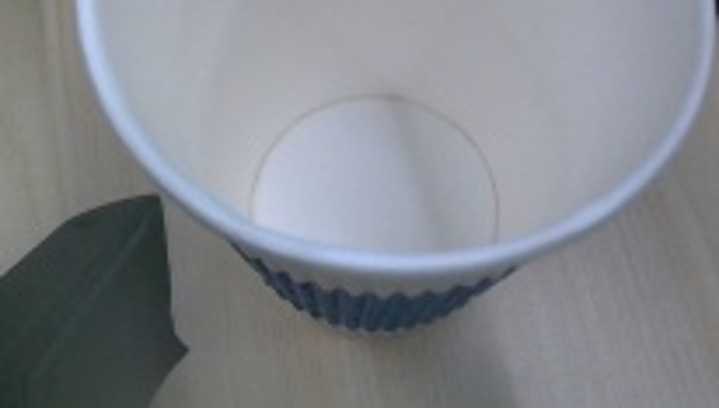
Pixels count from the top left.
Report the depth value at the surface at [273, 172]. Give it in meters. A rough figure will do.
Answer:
The depth is 0.17 meters.
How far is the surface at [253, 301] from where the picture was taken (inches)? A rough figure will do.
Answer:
I'd estimate 7 inches.
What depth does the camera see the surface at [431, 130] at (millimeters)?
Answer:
175 millimeters or so.
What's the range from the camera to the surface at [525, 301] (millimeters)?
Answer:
That's 170 millimeters.
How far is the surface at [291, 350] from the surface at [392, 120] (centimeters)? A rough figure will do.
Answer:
6 centimeters or so.
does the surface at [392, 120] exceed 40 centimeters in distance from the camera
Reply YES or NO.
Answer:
NO
